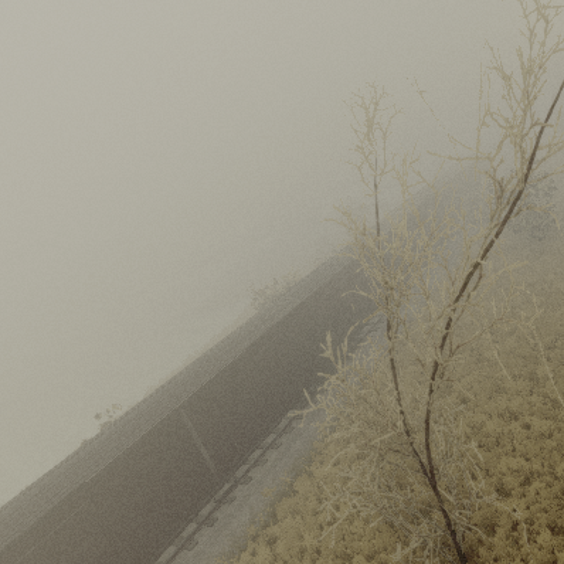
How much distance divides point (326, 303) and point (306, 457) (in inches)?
312

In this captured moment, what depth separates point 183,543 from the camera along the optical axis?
1774 centimetres

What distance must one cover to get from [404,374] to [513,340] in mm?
5283

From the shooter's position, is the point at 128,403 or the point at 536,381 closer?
the point at 536,381

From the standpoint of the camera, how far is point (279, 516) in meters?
17.4

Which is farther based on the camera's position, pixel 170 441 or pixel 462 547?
pixel 170 441

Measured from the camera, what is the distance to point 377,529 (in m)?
14.6

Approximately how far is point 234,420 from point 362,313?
10607 millimetres

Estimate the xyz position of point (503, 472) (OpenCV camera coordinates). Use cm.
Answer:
(687, 582, 1406)

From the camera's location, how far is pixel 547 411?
1507 centimetres

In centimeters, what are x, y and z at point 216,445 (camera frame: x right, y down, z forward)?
(-247, 627, 1833)

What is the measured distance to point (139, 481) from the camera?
16.1m

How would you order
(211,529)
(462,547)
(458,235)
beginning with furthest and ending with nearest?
(458,235), (211,529), (462,547)

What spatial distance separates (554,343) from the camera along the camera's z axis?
18.8 meters

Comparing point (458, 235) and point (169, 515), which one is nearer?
point (169, 515)

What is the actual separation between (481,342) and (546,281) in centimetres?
624

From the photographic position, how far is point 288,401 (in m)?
21.3

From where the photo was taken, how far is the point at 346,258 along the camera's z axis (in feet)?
90.3

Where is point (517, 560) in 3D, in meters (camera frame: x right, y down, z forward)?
(5.75, 6.69, 11.20)

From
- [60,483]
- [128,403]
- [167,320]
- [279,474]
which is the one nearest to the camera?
[60,483]
